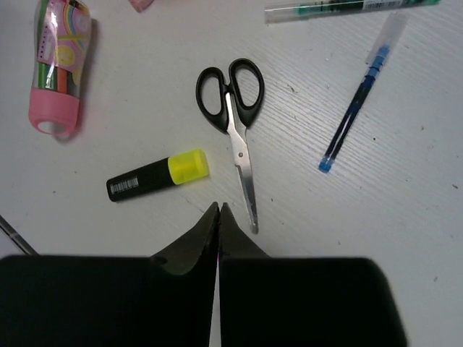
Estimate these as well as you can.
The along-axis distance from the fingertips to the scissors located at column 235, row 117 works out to 12.6 cm.
